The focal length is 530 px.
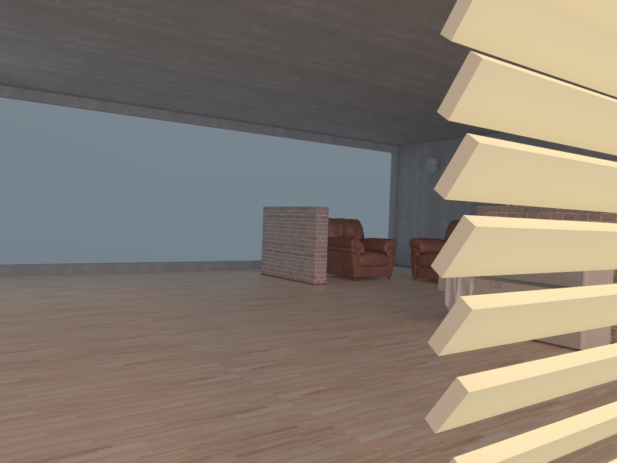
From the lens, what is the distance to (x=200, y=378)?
9.37ft

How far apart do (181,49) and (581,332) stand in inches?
167

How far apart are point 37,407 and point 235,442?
958 mm

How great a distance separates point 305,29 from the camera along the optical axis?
451 cm

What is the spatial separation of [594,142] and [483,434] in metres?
1.95

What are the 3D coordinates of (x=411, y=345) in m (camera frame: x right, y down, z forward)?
(0.73, 0.81, 3.80)

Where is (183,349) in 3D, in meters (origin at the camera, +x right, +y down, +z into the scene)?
(-0.81, 0.76, 3.45)

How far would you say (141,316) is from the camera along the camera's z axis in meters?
4.52

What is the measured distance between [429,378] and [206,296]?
3307 mm

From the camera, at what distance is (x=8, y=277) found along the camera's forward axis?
6.89 m

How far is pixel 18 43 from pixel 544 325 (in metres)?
5.85

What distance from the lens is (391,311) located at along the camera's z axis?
5.27m

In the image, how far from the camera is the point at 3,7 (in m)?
4.25

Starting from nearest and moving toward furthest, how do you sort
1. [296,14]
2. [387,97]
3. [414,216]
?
1. [296,14]
2. [387,97]
3. [414,216]

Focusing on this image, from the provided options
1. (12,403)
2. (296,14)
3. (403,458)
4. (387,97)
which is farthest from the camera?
(387,97)

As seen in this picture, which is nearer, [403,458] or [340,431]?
[403,458]

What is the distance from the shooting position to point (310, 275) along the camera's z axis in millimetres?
7257

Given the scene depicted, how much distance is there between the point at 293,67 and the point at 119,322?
3.12 meters

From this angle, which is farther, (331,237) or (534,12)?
(331,237)

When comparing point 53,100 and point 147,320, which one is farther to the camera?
point 53,100

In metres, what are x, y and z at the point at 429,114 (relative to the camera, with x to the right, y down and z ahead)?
(1.76, -1.70, 7.76)

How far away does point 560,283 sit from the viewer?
3.92m

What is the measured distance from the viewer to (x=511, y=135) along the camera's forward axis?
29.2 ft
